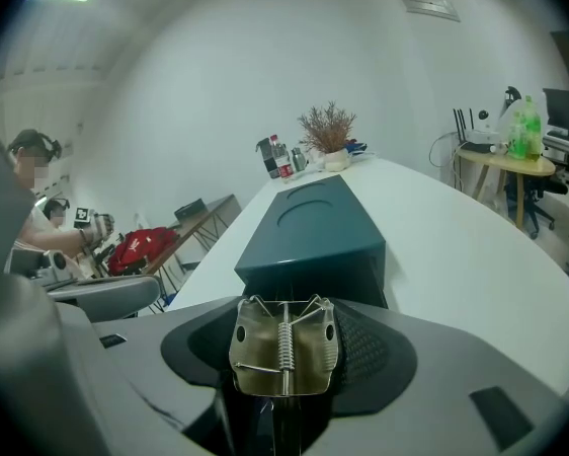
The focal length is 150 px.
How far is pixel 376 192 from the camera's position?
0.354m

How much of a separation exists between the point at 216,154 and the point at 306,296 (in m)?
1.349

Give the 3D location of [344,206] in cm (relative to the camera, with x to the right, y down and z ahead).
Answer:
(8.3, -3.0, 20.0)

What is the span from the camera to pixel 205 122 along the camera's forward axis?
101.9 centimetres

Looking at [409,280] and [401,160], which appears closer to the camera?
[409,280]

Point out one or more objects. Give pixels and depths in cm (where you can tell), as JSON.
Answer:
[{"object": "clip", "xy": [281, 346]}, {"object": "container", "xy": [315, 228], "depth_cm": 17.6}]

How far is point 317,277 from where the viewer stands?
0.474ft

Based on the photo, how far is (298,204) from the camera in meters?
0.255

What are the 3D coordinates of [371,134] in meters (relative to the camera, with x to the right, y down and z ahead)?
(0.633, -0.679, 0.912)

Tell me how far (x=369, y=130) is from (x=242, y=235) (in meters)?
1.138

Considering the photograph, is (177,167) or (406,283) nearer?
(406,283)

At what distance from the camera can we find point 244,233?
0.424 meters

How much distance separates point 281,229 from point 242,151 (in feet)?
3.771

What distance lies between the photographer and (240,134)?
1050 mm

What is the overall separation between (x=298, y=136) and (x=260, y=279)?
1.128m

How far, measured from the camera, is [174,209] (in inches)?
57.59

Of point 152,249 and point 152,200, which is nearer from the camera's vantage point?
point 152,249

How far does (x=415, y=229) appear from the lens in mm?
203
